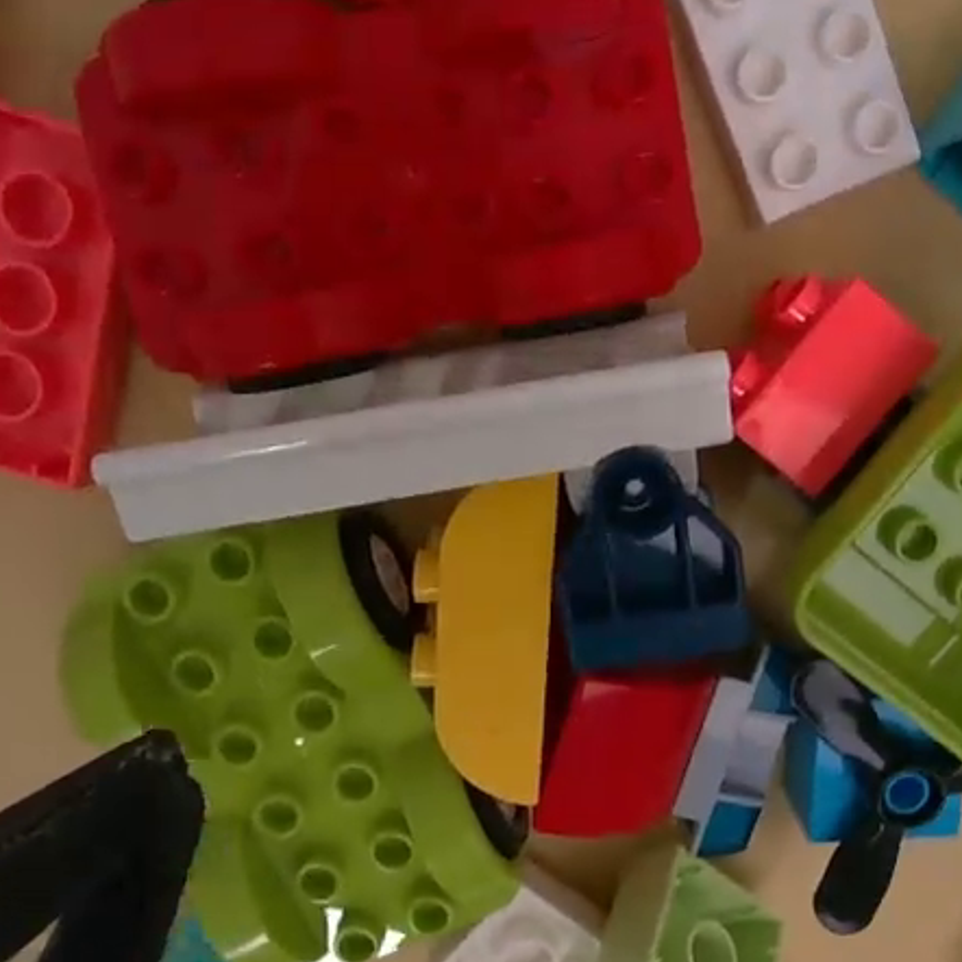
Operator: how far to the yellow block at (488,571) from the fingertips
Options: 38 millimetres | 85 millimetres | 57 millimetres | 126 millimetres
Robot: 57 millimetres
